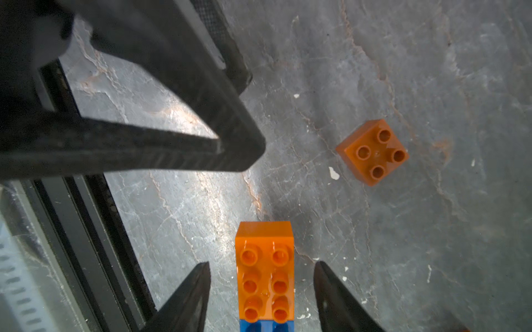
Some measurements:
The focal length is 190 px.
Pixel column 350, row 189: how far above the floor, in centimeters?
Measured up from the floor, pixel column 350, row 189 is at 0.0 centimeters.
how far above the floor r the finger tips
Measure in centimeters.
To bring its tips level with the floor, the hand must descend 6.4 centimeters.
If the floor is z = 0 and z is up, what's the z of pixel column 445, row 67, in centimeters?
Relative to the floor, the height of pixel column 445, row 67 is 0.0 centimeters.
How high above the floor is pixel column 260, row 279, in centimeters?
Relative to the floor, the height of pixel column 260, row 279 is 5.8 centimeters.
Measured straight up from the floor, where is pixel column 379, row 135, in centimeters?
Measured up from the floor, pixel column 379, row 135 is at 1.9 centimeters.
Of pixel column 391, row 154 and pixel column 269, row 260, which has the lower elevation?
The one that's lower is pixel column 391, row 154.
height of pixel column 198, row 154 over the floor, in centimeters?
Relative to the floor, the height of pixel column 198, row 154 is 9.2 centimeters.
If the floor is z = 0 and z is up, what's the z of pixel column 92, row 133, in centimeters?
Measured up from the floor, pixel column 92, row 133 is at 10.3 centimeters.
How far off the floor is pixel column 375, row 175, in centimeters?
Measured up from the floor, pixel column 375, row 175 is at 2.1 centimeters.
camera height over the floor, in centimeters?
The lens's height over the floor is 14.9 centimeters.
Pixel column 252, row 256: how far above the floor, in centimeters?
Measured up from the floor, pixel column 252, row 256 is at 5.7 centimeters.
